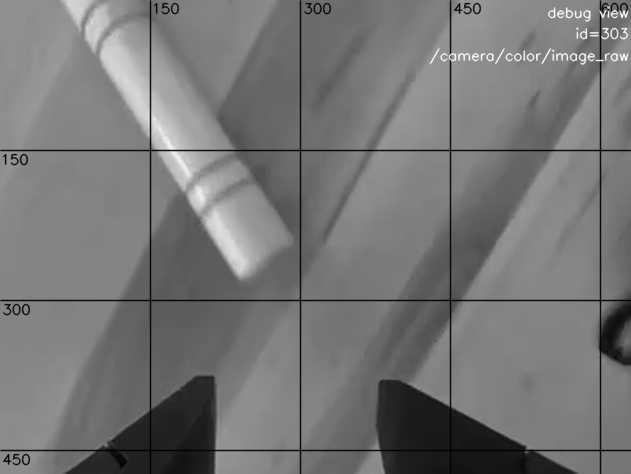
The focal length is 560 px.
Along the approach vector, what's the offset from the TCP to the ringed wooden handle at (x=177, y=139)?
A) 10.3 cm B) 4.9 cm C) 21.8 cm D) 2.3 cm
B

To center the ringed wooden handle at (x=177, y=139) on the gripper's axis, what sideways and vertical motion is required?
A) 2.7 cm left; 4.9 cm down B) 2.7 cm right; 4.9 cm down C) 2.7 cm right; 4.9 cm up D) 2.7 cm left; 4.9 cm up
D

